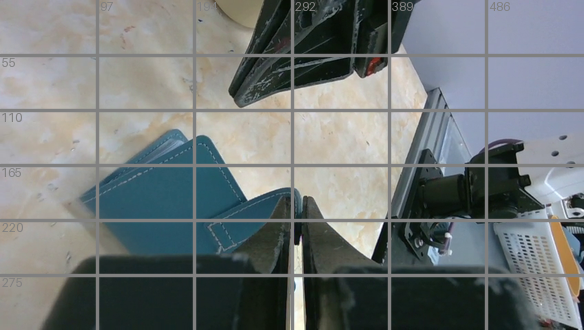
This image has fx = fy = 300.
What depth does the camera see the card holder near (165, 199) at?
0.156 meters.

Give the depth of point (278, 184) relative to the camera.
0.272 meters.

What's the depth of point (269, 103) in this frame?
0.285 meters.

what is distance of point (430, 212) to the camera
0.446 meters.

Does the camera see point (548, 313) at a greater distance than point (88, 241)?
Yes.

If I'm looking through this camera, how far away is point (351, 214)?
0.342 meters.

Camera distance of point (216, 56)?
0.251 meters.

